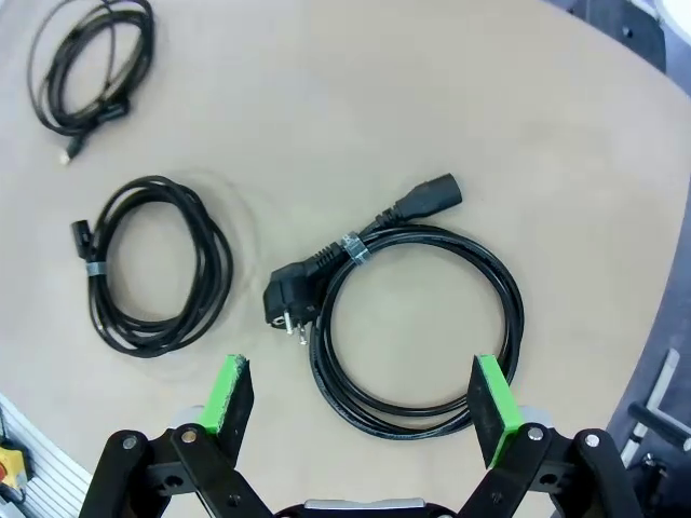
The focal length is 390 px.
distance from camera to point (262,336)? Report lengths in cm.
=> 28.4 cm
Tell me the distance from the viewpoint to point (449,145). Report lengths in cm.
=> 27.0 cm
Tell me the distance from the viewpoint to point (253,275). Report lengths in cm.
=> 28.4 cm
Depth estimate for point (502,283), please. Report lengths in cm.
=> 26.1 cm
